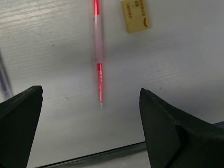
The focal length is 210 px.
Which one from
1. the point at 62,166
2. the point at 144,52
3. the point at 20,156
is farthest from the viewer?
the point at 62,166

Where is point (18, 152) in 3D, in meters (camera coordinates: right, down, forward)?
(-0.049, 0.036, 0.108)

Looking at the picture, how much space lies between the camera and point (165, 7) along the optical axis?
20.9 centimetres

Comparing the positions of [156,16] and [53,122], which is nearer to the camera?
[156,16]

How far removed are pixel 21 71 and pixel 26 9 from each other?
0.209 ft

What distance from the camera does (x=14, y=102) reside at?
4.23 inches

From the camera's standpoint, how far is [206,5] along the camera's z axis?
8.39 inches

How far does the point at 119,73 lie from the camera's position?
0.224 m

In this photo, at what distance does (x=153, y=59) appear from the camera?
22.4 centimetres

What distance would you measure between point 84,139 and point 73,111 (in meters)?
0.038

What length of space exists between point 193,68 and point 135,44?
72mm

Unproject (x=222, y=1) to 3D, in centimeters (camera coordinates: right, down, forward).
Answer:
(11.3, -8.5, 21.4)

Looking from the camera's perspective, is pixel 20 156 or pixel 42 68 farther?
pixel 42 68

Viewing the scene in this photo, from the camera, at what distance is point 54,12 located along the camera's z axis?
0.197 meters

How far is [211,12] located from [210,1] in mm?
11

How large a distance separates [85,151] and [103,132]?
3.2cm

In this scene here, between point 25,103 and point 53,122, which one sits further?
point 53,122

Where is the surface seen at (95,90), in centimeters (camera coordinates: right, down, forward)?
(-1.8, 0.7, 22.7)

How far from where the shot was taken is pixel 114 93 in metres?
0.231

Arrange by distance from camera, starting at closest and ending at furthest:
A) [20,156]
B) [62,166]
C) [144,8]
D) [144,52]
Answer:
[20,156], [144,8], [144,52], [62,166]

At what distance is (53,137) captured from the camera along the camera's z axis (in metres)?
0.239

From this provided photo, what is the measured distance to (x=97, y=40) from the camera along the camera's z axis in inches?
8.27

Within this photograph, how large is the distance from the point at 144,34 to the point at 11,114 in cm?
15.7
